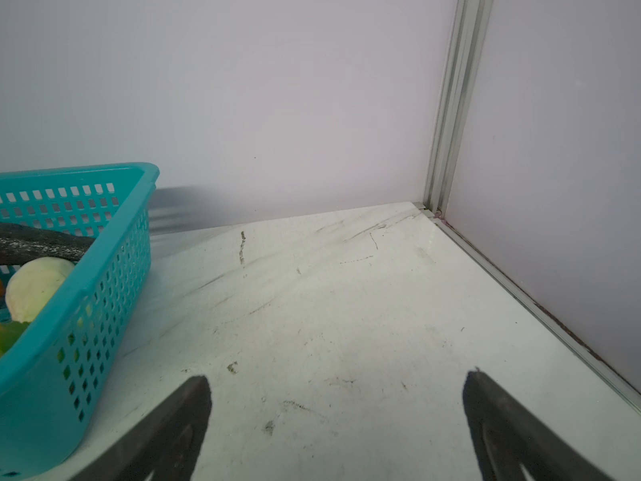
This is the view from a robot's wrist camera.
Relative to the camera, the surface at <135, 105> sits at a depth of 329mm.
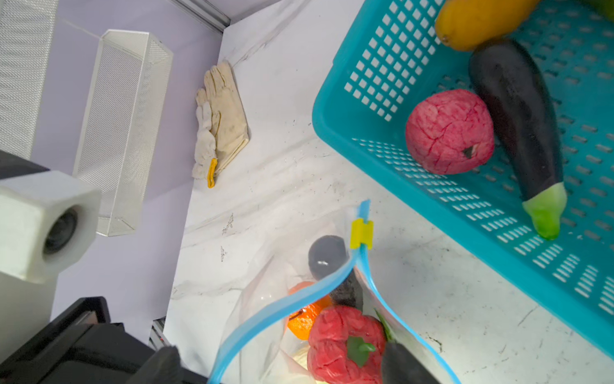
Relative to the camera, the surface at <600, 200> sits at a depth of 232mm.
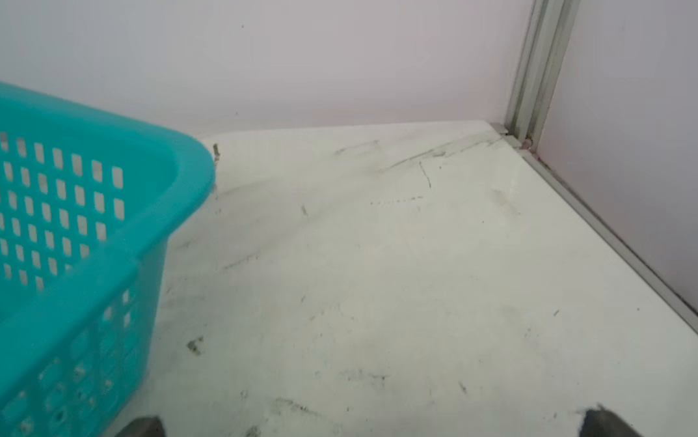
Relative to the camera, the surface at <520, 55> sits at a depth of 450mm.
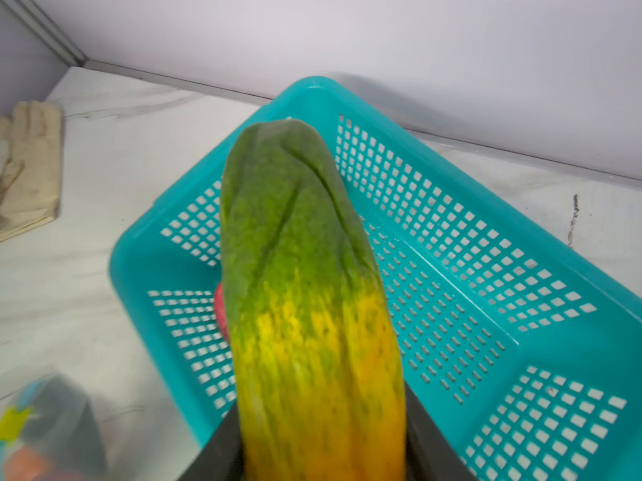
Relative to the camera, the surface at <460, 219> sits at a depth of 229mm.
